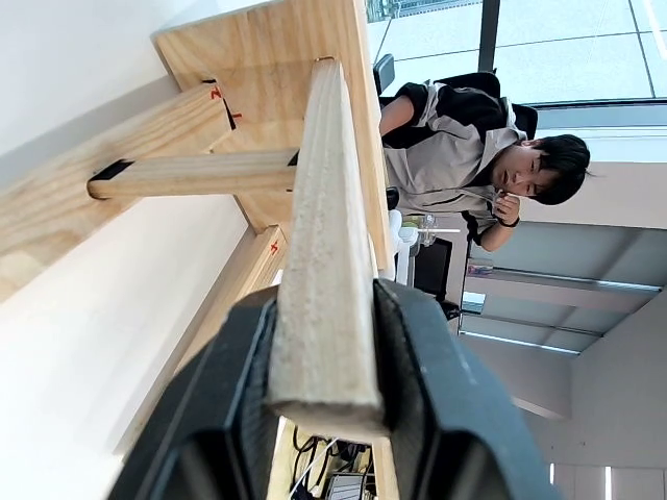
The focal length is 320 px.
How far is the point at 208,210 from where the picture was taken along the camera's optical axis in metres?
0.282

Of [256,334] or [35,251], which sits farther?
[35,251]

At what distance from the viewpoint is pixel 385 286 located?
0.077m

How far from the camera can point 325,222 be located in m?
0.092

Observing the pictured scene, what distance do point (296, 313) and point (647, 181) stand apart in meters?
1.976

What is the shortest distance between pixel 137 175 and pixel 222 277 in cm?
16.2

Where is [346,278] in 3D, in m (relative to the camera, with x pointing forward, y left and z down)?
(0.078, -0.003, 0.003)

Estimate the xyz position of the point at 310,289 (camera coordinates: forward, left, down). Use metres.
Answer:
(0.078, 0.006, 0.005)

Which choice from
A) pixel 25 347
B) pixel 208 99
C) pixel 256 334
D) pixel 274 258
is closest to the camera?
pixel 256 334

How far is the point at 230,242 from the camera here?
0.311 meters

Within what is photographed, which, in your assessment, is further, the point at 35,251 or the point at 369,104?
the point at 369,104

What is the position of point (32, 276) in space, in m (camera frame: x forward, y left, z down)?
(0.134, 0.127, 0.003)

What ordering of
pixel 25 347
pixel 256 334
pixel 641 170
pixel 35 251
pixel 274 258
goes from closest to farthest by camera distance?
1. pixel 256 334
2. pixel 35 251
3. pixel 25 347
4. pixel 274 258
5. pixel 641 170

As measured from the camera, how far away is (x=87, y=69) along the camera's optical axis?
0.179m

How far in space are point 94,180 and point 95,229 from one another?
0.024 meters

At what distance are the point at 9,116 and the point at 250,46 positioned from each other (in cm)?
13.2

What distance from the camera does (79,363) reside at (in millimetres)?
198

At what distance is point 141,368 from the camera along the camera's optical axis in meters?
0.237

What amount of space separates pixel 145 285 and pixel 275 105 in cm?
15.9

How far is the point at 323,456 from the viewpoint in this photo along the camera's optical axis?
0.632 meters

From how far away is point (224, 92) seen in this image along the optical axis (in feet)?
0.741

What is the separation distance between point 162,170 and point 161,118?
0.063 meters

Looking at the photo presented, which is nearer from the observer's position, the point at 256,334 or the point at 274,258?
the point at 256,334
